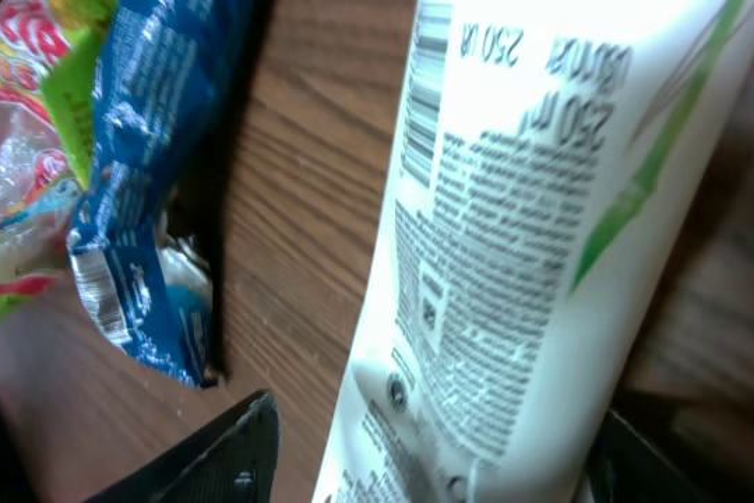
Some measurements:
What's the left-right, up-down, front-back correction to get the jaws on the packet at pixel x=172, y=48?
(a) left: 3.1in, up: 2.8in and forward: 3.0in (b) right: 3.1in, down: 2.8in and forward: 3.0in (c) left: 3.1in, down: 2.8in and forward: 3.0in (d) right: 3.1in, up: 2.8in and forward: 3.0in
(a) left: 3.1in, up: 2.8in and forward: 3.0in
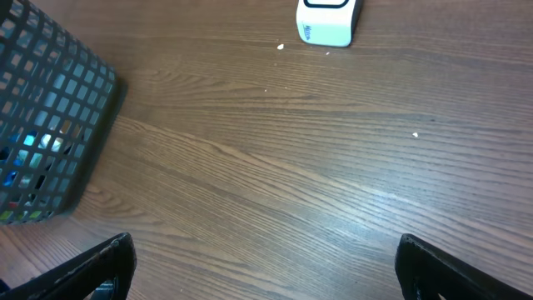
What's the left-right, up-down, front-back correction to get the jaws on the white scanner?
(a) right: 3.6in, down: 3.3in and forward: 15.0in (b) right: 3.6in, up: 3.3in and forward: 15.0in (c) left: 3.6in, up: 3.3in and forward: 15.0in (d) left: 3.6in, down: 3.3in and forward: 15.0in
(b) right: 3.6in, up: 3.3in and forward: 15.0in
